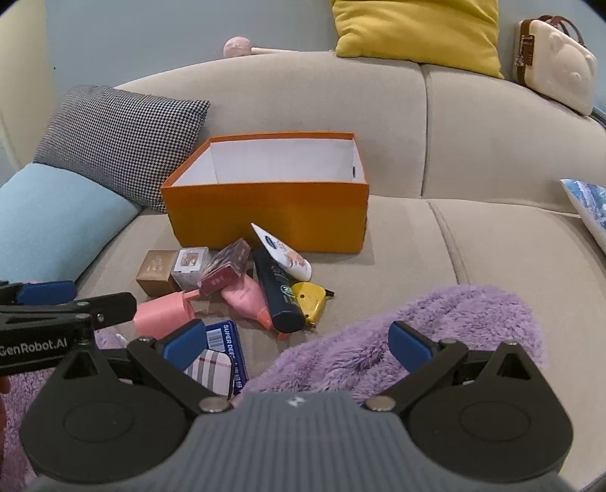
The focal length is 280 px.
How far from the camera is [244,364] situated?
1.039 feet

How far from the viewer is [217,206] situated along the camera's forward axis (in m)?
0.368

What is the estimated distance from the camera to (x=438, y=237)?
44.0cm

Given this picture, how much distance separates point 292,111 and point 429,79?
0.302 m

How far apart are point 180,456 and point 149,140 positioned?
57.6cm

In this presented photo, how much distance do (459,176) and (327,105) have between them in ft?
1.041

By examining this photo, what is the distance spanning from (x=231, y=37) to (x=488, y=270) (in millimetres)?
773

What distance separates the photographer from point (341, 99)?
494 millimetres

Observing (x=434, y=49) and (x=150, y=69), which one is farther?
(x=150, y=69)

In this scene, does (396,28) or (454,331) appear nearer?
(454,331)

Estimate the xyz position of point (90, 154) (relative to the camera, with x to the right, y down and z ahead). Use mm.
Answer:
(-474, -227, 455)

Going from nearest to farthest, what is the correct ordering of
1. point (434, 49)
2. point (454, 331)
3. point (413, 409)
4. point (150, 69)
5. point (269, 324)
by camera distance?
point (413, 409) < point (454, 331) < point (269, 324) < point (434, 49) < point (150, 69)

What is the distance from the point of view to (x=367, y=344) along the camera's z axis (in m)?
0.235

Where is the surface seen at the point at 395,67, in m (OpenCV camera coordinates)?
(0.189, -0.390, 0.460)

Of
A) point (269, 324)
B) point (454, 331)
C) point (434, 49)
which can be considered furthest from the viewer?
point (434, 49)

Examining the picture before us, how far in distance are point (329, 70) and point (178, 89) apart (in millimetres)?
337

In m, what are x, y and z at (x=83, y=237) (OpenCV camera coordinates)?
(-0.398, -0.034, 0.388)

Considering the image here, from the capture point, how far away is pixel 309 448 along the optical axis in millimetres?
43

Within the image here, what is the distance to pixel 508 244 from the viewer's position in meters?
0.416

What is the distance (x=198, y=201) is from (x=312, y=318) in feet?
0.722

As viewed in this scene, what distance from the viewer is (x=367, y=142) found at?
524mm

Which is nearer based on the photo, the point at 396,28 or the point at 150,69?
the point at 396,28

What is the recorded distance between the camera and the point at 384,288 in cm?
37.5
